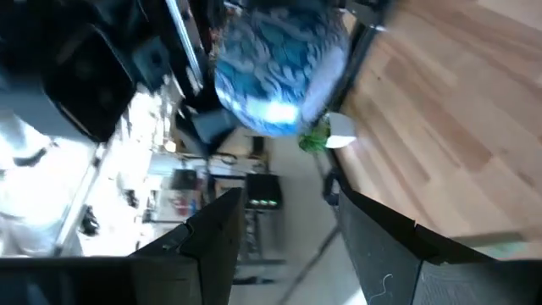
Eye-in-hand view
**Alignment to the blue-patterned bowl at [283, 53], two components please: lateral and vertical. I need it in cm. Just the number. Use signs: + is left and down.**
[+0.6, -5.6]

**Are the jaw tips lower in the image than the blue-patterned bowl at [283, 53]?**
yes

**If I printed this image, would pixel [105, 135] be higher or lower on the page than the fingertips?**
higher

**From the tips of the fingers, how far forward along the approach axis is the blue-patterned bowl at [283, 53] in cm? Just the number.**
0.9

